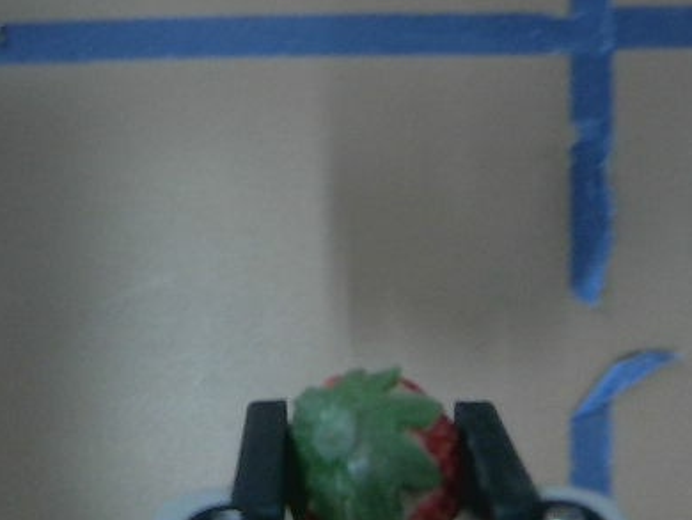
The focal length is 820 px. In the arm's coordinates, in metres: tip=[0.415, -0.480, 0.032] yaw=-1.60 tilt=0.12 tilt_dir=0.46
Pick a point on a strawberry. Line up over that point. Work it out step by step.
Strawberry: at (373, 439)
Where the gripper would land: (370, 454)
Error right in the image ≈ 0.001 m
Error up in the image ≈ 0.014 m
Image right, in the arm's axes = (cos(yaw), sin(yaw)) = (cos(-1.60), sin(-1.60)) = (-0.029, -1.000)
Image up, in the arm's axes = (-sin(yaw), cos(yaw)) = (1.000, -0.029)
Move = error right * image right + error up * image up = 0.001 * (-0.029, -1.000) + 0.014 * (1.000, -0.029) = (0.014, -0.001) m
Goal = tip + move = (0.415, -0.480) + (0.014, -0.001) = (0.429, -0.481) m
Length of the move = sqrt(0.014^2 + (-0.001)^2) = 0.014 m
Lined up before moving (within 0.02 m)? 0.014 < 0.02, so yes
